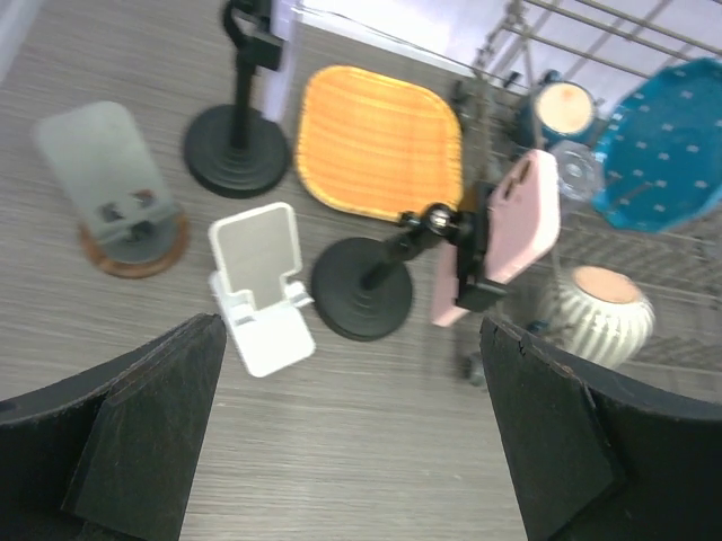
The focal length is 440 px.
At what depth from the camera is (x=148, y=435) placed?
95mm

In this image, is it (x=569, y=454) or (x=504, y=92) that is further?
(x=504, y=92)

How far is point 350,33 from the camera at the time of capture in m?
0.601

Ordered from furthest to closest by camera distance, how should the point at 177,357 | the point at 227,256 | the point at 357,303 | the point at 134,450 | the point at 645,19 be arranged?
the point at 645,19, the point at 357,303, the point at 227,256, the point at 177,357, the point at 134,450

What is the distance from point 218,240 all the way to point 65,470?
10.55 inches

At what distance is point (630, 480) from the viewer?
0.232 feet

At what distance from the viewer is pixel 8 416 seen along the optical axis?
2.55 inches

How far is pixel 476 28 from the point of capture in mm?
618

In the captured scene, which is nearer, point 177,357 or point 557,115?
point 177,357

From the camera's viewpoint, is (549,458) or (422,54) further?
(422,54)

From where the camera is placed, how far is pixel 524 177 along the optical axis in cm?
28.0

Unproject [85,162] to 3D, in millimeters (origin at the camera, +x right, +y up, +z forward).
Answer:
(-207, 82, 327)

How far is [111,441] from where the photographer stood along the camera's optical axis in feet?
0.262

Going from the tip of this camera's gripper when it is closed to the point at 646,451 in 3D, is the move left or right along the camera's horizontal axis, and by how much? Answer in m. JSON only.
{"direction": "right", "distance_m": 0.047}

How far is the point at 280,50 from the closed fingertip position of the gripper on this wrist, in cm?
21.5

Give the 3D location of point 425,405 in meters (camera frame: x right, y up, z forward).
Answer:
(0.064, -0.133, 0.446)

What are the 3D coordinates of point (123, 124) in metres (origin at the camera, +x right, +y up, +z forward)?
(-0.183, 0.114, 0.336)

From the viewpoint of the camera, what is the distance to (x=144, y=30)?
49.8cm

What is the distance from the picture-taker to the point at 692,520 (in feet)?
0.203

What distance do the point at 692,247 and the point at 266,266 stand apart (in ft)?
2.075

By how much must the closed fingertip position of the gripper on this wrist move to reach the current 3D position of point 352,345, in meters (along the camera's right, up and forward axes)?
(-0.006, -0.054, 0.296)

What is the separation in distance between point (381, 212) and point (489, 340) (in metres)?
0.351

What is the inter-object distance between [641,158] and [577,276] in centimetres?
22.9

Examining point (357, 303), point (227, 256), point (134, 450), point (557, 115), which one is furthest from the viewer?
point (557, 115)

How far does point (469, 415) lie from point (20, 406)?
1.434ft

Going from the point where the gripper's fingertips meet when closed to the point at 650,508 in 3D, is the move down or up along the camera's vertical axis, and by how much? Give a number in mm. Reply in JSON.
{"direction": "down", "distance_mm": 18}

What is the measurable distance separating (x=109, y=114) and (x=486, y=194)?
0.287 meters
